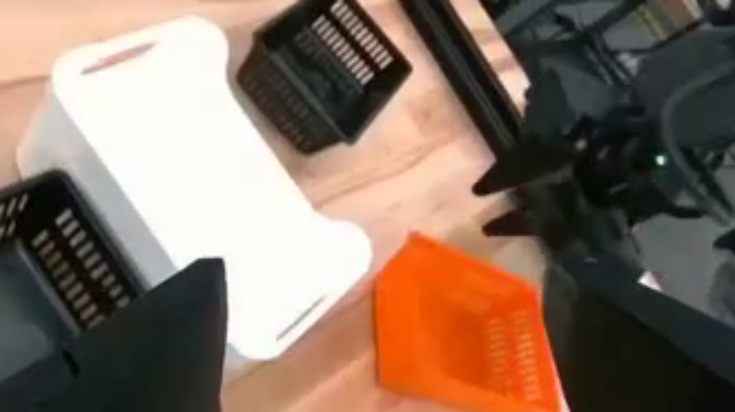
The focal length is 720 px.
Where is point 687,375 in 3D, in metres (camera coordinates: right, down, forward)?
(0.031, 0.017, 0.074)

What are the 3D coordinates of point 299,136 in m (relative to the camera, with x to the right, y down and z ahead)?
(-0.056, -0.056, 0.580)

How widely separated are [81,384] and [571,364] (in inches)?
2.49

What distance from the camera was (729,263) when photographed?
242.0cm

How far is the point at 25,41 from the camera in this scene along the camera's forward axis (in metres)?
0.45

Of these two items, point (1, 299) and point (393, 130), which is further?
point (393, 130)

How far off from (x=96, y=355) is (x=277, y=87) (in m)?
0.50

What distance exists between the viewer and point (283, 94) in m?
0.56

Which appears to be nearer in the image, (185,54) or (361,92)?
(185,54)

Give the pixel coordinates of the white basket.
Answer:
(190, 179)

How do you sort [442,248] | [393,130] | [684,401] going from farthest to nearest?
[393,130] > [442,248] > [684,401]

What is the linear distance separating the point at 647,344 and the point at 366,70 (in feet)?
2.03

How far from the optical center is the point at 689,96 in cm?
41.3

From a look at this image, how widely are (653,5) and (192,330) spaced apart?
7.068 feet

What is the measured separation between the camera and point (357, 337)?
54.9 centimetres

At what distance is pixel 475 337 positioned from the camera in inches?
25.35

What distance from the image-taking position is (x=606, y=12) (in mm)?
3177

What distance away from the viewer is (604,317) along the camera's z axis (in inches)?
3.54
